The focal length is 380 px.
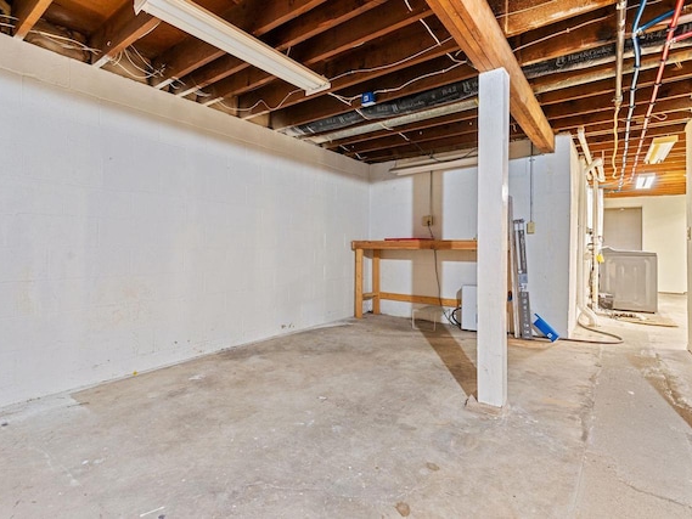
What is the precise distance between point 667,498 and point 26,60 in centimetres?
440

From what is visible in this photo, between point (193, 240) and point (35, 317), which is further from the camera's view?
point (193, 240)

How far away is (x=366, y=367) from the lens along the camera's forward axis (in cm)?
340

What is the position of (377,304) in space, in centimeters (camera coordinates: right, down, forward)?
(50, 72, 616)

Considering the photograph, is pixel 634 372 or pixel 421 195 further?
pixel 421 195

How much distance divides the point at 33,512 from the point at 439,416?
2067 mm

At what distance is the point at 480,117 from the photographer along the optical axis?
100 inches

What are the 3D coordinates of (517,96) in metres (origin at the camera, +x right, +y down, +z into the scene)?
(1.25, -1.19, 2.85)

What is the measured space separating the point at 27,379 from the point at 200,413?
50.2 inches

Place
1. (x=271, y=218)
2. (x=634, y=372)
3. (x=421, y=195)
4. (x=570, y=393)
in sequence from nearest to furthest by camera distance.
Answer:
(x=570, y=393) < (x=634, y=372) < (x=271, y=218) < (x=421, y=195)

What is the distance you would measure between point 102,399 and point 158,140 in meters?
2.16

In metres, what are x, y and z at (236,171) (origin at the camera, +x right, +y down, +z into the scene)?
(-1.16, -0.92, 4.02)

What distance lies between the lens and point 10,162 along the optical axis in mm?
2488

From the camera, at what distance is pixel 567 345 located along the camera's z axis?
4236 mm

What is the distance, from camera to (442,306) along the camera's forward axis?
5.49 meters

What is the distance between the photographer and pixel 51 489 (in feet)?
5.41

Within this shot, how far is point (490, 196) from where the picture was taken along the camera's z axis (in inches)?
98.5

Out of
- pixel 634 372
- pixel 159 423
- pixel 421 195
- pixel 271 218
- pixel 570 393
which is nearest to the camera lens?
pixel 159 423

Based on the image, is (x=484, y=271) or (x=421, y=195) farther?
(x=421, y=195)

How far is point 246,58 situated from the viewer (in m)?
2.53

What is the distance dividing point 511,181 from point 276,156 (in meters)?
2.90

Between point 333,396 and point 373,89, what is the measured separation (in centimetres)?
274

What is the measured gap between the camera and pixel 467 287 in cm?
499
